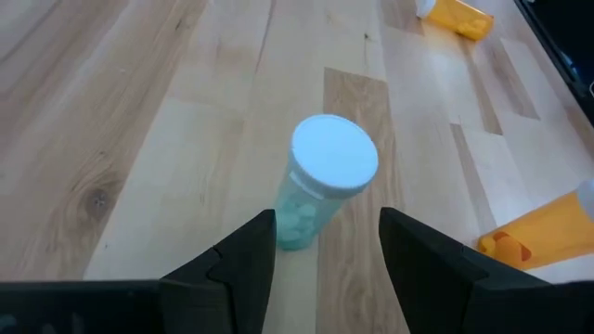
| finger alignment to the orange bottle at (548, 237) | 3.6 inches to the right and 0.5 inches down |
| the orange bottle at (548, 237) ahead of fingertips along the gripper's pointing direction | 0.4 inches |
